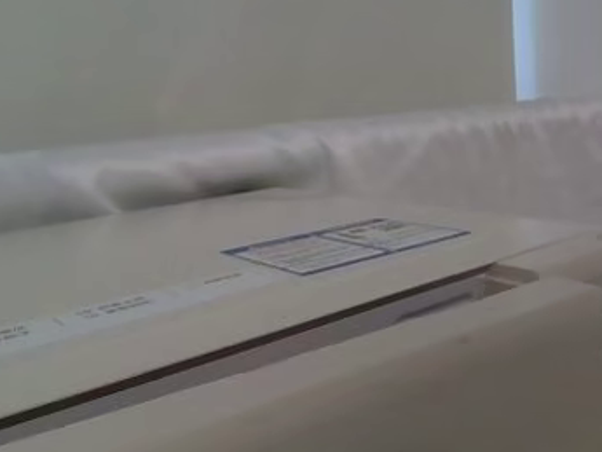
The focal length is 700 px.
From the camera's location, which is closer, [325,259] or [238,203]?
[325,259]

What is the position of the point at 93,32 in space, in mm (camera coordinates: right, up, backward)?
(-160, 151, -559)

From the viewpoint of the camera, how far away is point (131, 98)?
22.89 inches

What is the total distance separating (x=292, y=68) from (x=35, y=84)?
23.6cm

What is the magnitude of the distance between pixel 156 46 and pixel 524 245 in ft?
1.356

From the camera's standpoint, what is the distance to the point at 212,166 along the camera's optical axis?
1.616 ft

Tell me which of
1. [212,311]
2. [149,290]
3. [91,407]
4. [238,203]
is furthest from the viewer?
[238,203]

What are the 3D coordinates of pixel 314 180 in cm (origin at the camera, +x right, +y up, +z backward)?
(1.2, 3.5, -54.0)

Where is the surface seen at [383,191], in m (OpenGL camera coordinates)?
(0.069, 0.029, -0.580)

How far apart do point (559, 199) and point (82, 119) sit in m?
0.471

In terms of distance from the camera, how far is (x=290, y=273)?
257 mm

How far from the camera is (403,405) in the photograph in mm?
172

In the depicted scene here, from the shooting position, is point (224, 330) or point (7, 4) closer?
point (224, 330)

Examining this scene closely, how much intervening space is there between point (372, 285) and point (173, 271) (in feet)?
0.281

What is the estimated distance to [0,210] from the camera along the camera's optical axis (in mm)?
421

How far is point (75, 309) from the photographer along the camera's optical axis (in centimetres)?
23.3

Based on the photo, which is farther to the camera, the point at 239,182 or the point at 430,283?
the point at 239,182

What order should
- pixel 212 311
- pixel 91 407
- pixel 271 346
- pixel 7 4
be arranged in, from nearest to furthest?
1. pixel 91 407
2. pixel 271 346
3. pixel 212 311
4. pixel 7 4

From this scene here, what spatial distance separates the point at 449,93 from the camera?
811 mm

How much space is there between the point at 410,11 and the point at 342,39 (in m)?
0.107

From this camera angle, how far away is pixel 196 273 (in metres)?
0.270

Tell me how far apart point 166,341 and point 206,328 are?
1.3 cm

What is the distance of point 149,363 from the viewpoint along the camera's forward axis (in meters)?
0.182
